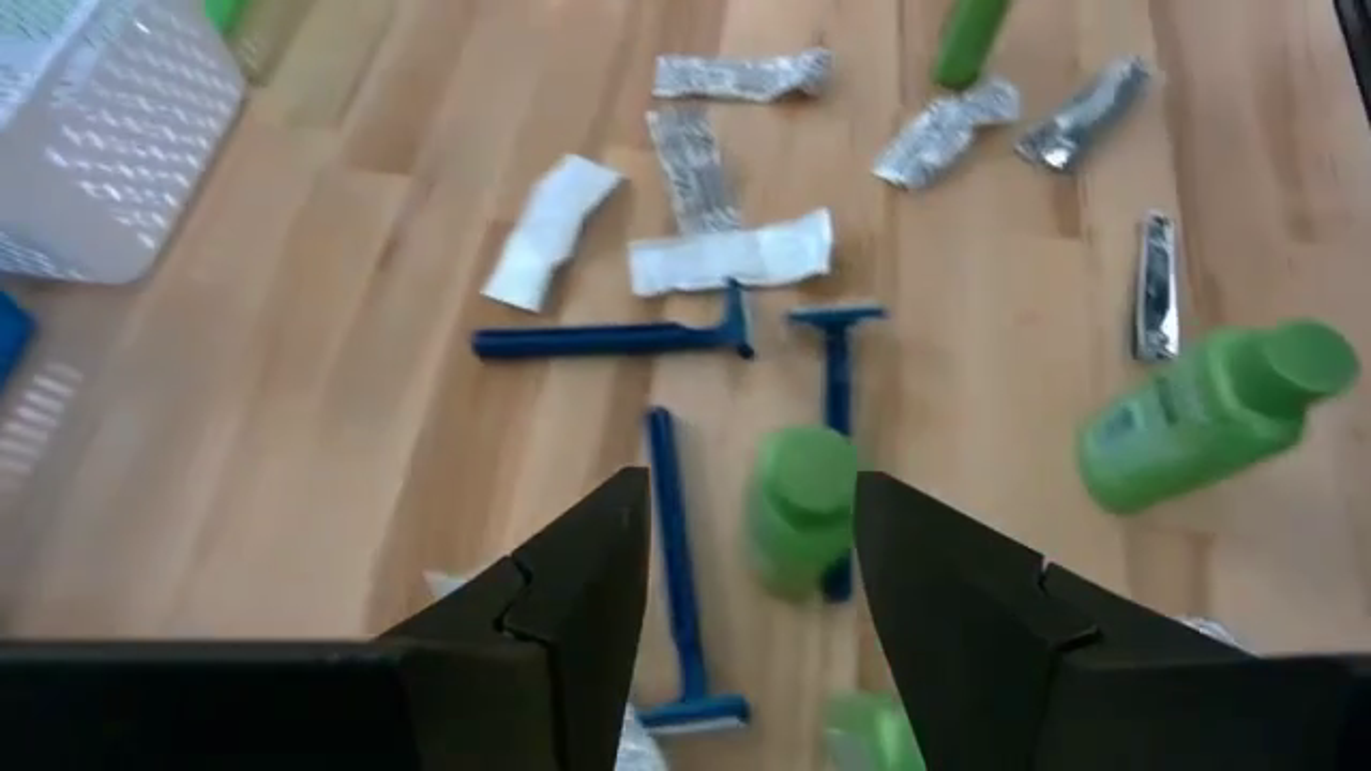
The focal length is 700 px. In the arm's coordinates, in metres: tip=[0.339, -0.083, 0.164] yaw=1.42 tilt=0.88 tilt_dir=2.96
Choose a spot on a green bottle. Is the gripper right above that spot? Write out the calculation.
Green bottle: at (1211, 416)
Going straight down, the gripper lands at: (702, 662)
Gap right in the image ≈ 0.142 m
Gap up in the image ≈ 0.054 m
Image right, in the arm's axes = (cos(yaw), sin(yaw)) = (cos(1.42), sin(1.42)) = (0.150, 0.989)
Image up, in the arm's axes = (-sin(yaw), cos(yaw)) = (-0.989, 0.150)
Move = gap right × image right + gap up × image up = 0.142 × (0.150, 0.989) + 0.054 × (-0.989, 0.150) = (-0.032, 0.149) m
New position = tip + move = (0.339, -0.083) + (-0.032, 0.149) = (0.307, 0.066) m
Distance to move = √((-0.032)² + 0.149²) = 0.152 m
Lined up (within 0.02 m)? 0.152 ≥ 0.02, so no
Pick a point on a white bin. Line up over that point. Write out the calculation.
White bin: at (121, 78)
Going straight down, the gripper lands at: (702, 662)
Gap right in the image ≈ -0.231 m
Gap up in the image ≈ 0.203 m
Image right, in the arm's axes = (cos(yaw), sin(yaw)) = (cos(1.42), sin(1.42)) = (0.150, 0.989)
Image up, in the arm's axes = (-sin(yaw), cos(yaw)) = (-0.989, 0.150)
Move = gap right × image right + gap up × image up = -0.231 × (0.150, 0.989) + 0.203 × (-0.989, 0.150) = (-0.235, -0.198) m
New position = tip + move = (0.339, -0.083) + (-0.235, -0.198) = (0.104, -0.281) m
Distance to move = √((-0.235)² + (-0.198)²) = 0.307 m
Lined up before the move (within 0.02 m)? 0.307 ≥ 0.02, so no
